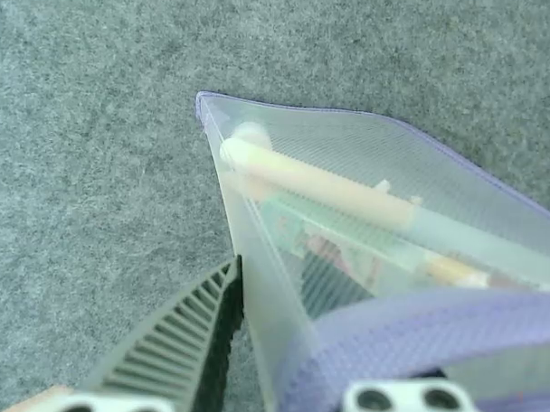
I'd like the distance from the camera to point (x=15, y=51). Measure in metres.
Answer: 0.226 metres
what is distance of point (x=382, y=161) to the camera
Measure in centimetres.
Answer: 24.4 centimetres
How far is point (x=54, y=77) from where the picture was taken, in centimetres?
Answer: 23.2 centimetres
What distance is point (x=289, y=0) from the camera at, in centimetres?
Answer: 25.6 centimetres
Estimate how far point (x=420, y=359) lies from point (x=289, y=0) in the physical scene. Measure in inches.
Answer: 9.3 inches
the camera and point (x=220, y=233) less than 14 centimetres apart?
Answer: no
